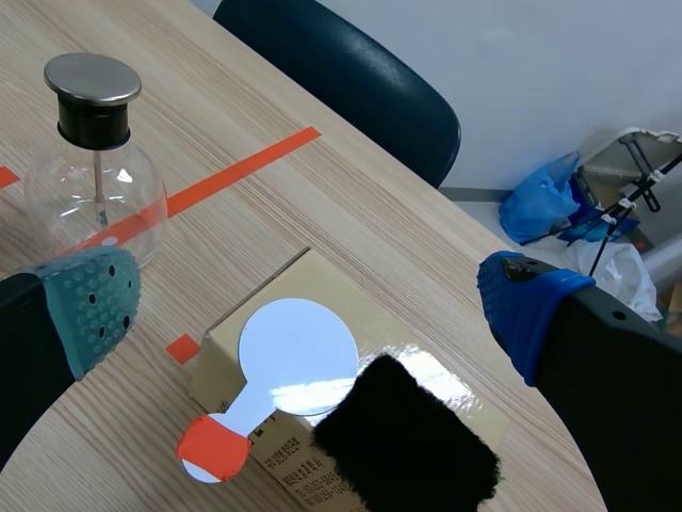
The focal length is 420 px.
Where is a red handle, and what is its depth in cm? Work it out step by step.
Location: (214, 447)
Edges: (184, 432), (243, 463)
Size in the image = sqrt((243 - 184)^2 + (463 - 432)^2) = 67 px
Physical size ≈ 3.1 cm
Distance from the camera = focal length * physical size / size in the image = 420 * 3.1 / 67 = 19.4 cm
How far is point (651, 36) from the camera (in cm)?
139.3
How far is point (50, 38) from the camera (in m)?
0.476
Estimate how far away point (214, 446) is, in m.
0.192
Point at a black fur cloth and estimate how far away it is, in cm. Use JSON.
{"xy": [410, 442], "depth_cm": 22.1}
